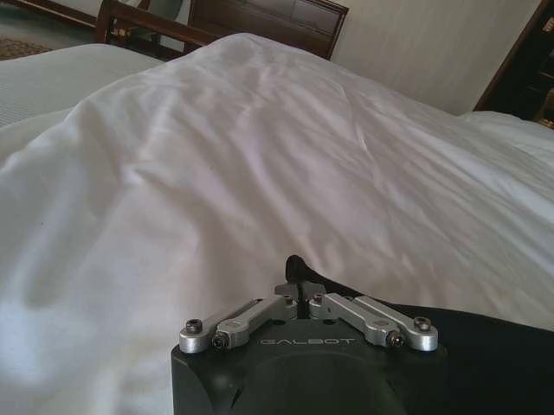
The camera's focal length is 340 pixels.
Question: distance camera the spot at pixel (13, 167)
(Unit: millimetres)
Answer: Roughly 244 mm

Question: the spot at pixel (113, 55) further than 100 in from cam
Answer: No

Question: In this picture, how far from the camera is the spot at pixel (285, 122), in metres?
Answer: Roughly 0.560 m

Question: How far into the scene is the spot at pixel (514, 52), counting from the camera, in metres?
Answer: Roughly 2.992 m

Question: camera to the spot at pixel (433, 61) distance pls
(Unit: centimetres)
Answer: Roughly 314.5 cm

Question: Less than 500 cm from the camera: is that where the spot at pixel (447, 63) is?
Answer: Yes

